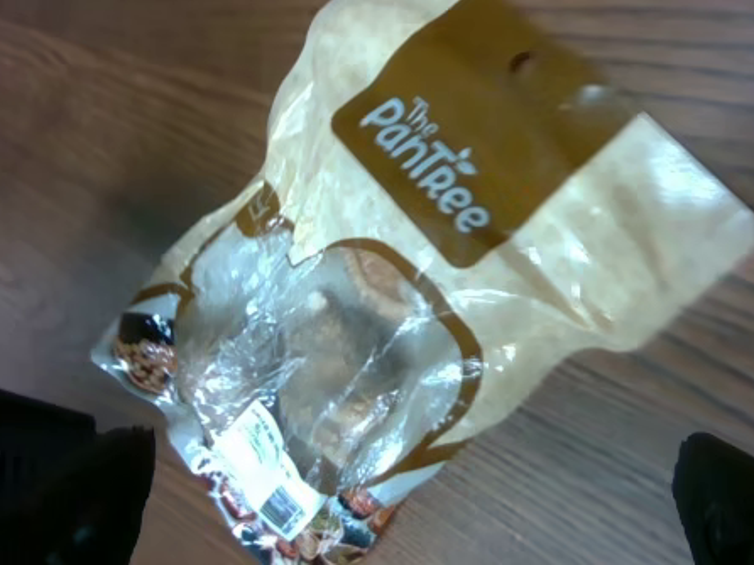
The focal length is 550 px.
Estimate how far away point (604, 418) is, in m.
0.16
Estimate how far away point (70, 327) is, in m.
0.34
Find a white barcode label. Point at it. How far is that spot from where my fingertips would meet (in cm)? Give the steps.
Where the fingertips would meet: at (414, 460), depth ≈ 9.5 cm
White barcode label: at (288, 503), depth ≈ 20.6 cm
Ahead = object depth - fingertip depth = 20.6 - 9.5 = 11.1 cm
Right of the fingertips ≈ -4.8 cm
Down from the fingertips ≈ 5.7 cm
Distance = √(ahead² + right² + down²) = √(11.1² + (-4.8)² + 5.7²) = 13.4 cm
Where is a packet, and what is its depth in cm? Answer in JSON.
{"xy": [475, 229], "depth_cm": 15.8}
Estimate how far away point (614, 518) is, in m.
0.17
